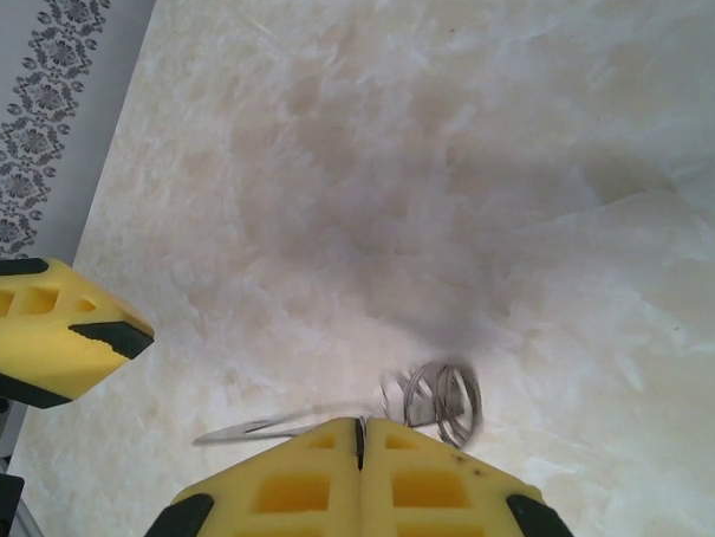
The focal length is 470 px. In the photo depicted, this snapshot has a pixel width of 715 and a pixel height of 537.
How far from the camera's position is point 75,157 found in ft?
2.062

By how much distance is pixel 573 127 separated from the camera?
0.250 metres

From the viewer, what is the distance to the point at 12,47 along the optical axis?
0.556m

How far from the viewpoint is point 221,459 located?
14.34 inches

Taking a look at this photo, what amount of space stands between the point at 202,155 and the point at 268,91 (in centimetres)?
10.0

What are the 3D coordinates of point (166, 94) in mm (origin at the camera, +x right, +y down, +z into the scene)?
(-225, -205, 543)

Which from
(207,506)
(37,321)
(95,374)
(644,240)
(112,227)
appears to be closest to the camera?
(207,506)

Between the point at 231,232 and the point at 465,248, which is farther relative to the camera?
the point at 231,232

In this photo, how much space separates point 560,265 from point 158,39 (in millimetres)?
576

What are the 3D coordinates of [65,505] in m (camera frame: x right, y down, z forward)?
(-0.311, 0.253, 0.492)

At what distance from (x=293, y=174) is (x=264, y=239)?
0.059m

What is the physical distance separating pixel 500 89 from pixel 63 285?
0.833 ft

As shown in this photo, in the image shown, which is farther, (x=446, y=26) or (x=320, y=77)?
(x=320, y=77)

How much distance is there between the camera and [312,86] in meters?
0.387

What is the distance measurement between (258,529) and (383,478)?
0.019 metres

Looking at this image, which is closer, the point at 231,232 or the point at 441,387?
the point at 441,387

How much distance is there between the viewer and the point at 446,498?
2.85 inches

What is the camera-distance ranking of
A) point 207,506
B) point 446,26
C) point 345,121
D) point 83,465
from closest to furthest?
1. point 207,506
2. point 446,26
3. point 345,121
4. point 83,465

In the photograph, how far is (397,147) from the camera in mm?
321

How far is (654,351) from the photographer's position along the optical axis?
20.9 cm

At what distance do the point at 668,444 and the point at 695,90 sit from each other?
0.165 meters

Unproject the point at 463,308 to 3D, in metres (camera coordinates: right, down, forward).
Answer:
(0.061, 0.023, 0.268)

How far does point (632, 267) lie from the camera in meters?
0.221
